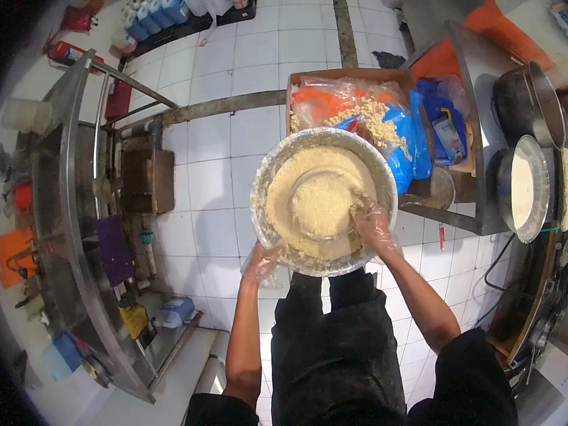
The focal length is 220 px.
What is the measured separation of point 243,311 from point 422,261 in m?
1.340

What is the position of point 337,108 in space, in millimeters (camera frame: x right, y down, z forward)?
(155, -316, 590)

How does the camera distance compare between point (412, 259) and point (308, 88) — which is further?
point (412, 259)

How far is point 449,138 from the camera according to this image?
75.4 centimetres

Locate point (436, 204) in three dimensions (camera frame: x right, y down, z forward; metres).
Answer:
(0.749, -0.046, 0.883)

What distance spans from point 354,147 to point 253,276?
380mm

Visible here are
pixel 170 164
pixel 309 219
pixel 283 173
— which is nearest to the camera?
pixel 309 219

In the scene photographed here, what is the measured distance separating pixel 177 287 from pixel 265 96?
1.402 metres

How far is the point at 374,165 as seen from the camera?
19.76 inches

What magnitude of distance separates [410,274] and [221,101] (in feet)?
4.572

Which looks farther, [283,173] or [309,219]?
[283,173]

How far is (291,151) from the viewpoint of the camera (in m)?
0.526

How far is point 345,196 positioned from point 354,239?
137mm

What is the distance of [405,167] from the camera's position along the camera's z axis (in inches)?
23.27

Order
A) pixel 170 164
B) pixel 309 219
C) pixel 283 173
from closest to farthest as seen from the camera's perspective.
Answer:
1. pixel 309 219
2. pixel 283 173
3. pixel 170 164

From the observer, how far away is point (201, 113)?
4.114 feet

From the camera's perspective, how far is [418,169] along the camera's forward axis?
1.954 feet

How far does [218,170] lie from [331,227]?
98.8 centimetres

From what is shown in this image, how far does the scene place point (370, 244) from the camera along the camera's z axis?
41.9cm

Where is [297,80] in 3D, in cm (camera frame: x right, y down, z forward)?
(3.2, -42.5, 60.2)

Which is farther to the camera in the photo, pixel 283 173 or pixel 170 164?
pixel 170 164

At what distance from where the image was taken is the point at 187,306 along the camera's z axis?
4.174 ft

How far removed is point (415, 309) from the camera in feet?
1.103
